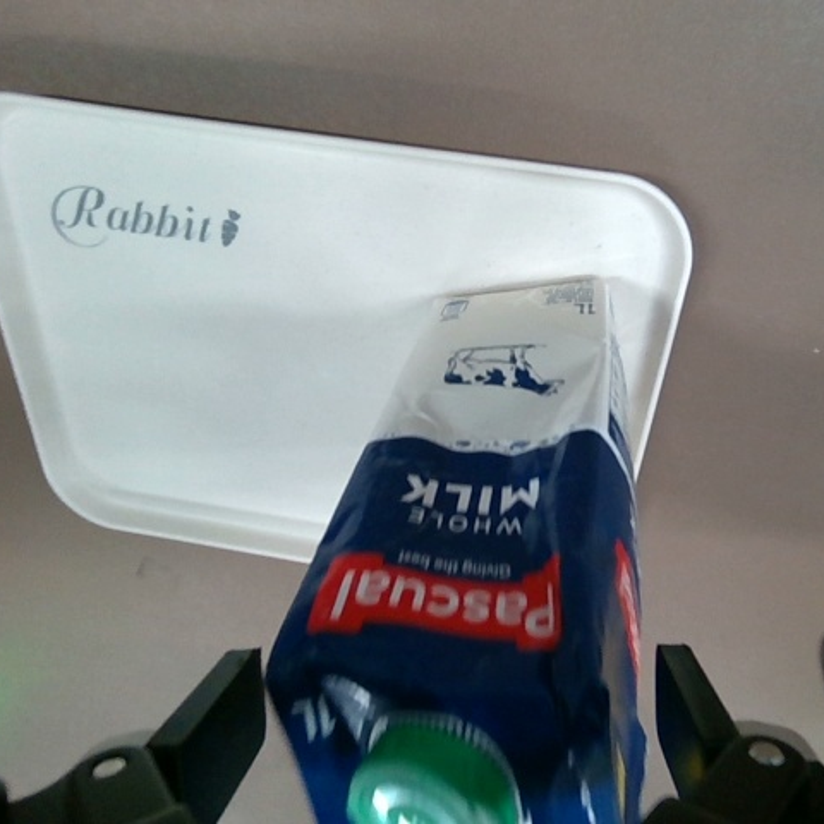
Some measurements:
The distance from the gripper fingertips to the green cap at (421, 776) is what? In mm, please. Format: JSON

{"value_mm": 50}

